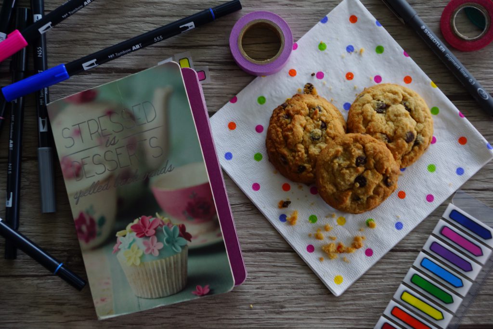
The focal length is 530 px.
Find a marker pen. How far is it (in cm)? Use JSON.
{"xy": [15, 143], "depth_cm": 36.5}
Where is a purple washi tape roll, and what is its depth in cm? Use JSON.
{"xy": [264, 22], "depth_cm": 36.2}
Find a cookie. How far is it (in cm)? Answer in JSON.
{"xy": [302, 134], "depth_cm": 34.9}
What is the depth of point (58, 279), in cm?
36.4
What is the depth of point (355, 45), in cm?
37.3
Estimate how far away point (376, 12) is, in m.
0.377
